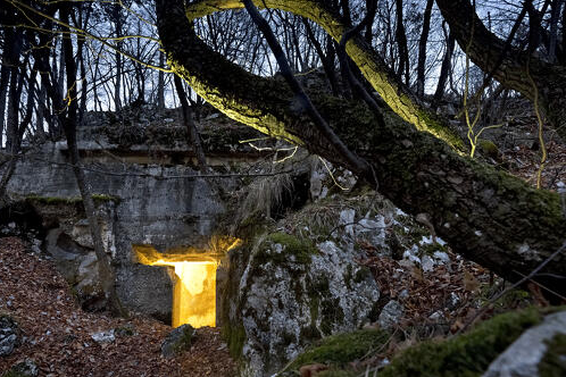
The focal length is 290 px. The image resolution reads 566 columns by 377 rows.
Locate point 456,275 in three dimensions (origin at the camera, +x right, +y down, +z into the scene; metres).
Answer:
(1.77, 0.90, 3.10)

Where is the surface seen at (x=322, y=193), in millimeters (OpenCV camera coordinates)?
(639, 96, 4968)

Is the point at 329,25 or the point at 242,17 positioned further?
the point at 242,17

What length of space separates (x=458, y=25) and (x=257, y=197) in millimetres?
3758

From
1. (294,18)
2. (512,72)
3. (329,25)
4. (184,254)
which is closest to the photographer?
(512,72)

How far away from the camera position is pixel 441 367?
2.36 ft

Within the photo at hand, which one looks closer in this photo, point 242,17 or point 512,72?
point 512,72

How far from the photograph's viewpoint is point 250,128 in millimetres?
7998

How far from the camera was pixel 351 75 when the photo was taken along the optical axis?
4.88 feet

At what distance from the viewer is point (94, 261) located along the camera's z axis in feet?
19.4

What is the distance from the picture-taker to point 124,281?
6091 mm

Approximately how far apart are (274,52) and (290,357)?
109 inches

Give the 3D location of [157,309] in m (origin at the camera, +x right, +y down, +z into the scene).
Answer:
(-2.78, 2.67, 6.09)

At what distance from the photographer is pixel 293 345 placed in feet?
9.59

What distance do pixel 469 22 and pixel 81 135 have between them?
8129 millimetres

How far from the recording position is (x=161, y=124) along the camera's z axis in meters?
8.23

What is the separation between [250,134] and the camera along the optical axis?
25.6 ft

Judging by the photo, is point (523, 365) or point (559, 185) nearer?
point (523, 365)

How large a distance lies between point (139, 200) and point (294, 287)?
5.04 metres

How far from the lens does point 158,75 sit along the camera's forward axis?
15.5 m

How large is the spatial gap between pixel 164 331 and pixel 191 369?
160 centimetres

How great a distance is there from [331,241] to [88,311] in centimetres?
500

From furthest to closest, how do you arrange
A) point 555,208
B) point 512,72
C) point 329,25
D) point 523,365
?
point 329,25, point 512,72, point 555,208, point 523,365
